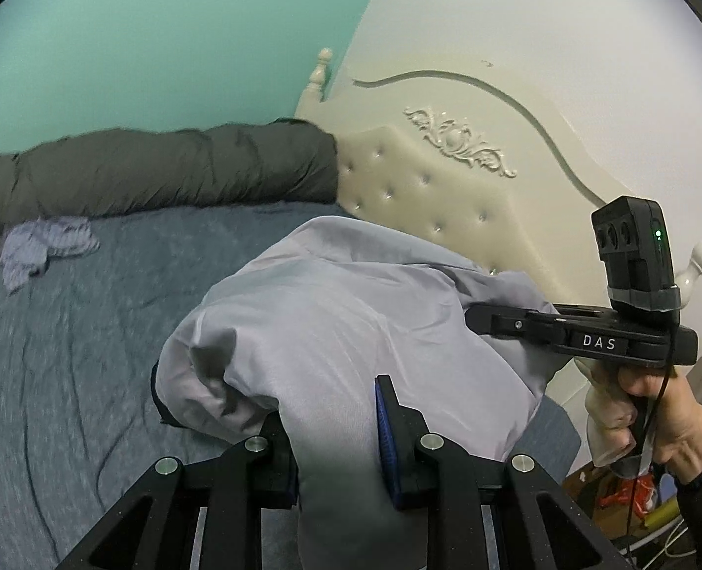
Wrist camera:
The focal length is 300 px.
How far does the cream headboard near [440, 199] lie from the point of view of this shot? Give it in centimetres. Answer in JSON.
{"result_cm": 76.3}

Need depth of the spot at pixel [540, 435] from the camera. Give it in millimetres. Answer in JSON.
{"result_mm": 482}

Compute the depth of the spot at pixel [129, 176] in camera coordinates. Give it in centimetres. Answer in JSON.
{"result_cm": 61.0}

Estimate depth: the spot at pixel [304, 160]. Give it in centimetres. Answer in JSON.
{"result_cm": 86.4}

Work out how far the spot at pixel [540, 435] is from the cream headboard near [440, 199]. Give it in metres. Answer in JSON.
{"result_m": 0.608}

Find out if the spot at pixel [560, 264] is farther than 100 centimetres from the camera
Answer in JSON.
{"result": false}

